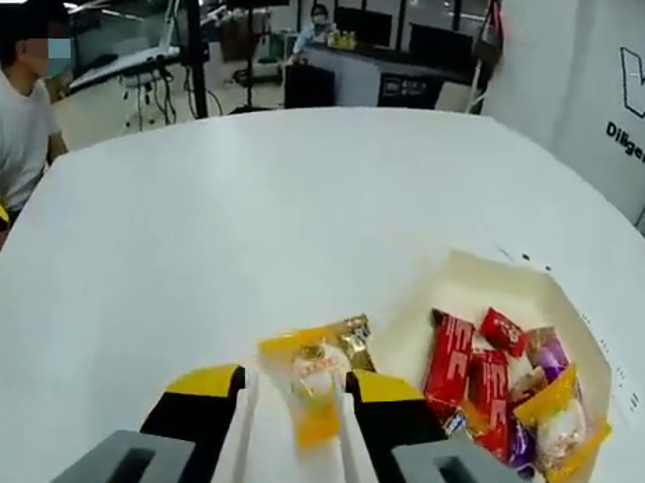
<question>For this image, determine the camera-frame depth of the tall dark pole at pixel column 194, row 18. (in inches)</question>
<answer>22.3 inches</answer>
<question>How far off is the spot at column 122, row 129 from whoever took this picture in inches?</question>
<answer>91.6 inches</answer>
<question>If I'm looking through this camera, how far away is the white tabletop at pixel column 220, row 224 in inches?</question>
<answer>10.5 inches</answer>
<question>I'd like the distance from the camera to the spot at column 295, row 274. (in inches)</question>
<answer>9.1 inches</answer>
